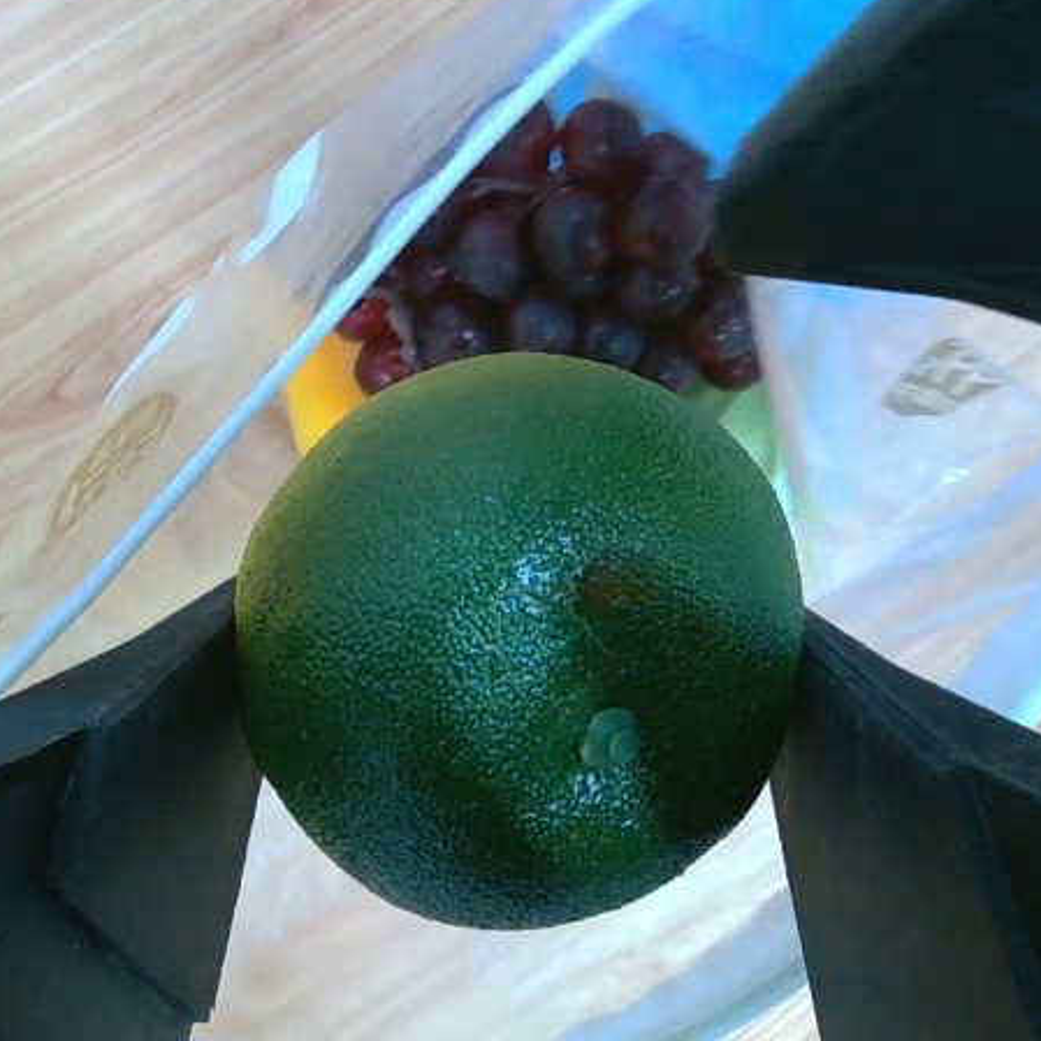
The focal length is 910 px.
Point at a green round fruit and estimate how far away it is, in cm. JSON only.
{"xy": [522, 606], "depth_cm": 9.7}
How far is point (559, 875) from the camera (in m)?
0.100
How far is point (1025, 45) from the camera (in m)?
0.077
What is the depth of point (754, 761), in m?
0.089
